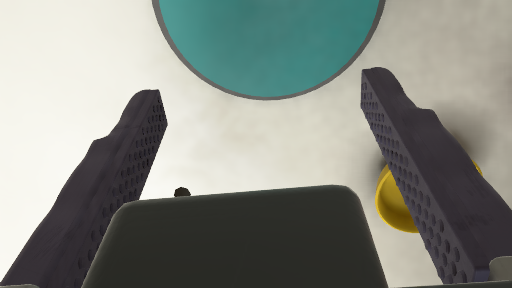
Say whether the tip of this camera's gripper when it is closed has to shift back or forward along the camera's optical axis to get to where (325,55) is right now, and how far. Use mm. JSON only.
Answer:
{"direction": "forward", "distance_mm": 169}

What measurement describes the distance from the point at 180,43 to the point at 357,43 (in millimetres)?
144

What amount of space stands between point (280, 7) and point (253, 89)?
7.2cm

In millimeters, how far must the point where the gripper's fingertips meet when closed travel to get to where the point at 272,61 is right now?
179

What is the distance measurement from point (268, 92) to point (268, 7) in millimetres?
72

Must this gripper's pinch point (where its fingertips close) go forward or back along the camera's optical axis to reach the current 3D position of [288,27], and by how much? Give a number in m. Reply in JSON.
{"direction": "forward", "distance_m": 0.157}

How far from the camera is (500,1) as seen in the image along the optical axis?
325mm

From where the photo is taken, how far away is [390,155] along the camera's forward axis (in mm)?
126

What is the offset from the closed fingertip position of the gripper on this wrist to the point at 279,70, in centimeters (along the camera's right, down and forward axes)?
(1.8, -4.3, 17.6)

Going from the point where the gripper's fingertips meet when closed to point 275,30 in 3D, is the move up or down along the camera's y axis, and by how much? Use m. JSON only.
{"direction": "up", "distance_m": 0.072}

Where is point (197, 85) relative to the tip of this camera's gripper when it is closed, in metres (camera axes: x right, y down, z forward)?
(-0.055, -0.033, 0.198)

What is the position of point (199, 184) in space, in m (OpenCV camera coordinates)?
(-0.059, 0.042, 0.424)

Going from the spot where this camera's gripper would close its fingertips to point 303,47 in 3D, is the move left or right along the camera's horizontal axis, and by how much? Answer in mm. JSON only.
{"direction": "right", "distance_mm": 37}

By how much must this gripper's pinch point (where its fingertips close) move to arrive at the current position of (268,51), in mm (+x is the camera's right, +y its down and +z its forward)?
(8, -57, 167)

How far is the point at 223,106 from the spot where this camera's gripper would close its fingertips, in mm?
212

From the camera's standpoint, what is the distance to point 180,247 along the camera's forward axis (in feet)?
0.144

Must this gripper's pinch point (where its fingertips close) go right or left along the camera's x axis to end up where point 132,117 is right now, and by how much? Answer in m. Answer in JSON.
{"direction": "left", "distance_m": 0.046}

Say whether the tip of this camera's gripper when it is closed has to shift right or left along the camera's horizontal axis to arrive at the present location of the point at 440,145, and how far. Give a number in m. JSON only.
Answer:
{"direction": "right", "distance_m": 0.048}

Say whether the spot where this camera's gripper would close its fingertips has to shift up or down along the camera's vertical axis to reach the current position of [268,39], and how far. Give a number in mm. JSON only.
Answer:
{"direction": "up", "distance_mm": 65}

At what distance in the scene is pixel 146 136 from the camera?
0.474ft
